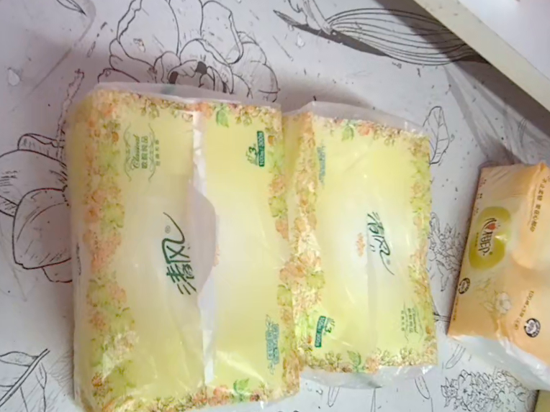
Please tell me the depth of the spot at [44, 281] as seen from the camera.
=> About 7.6 in.
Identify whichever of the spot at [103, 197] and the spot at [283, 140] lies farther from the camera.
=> The spot at [283, 140].
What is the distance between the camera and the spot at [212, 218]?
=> About 7.7 in.
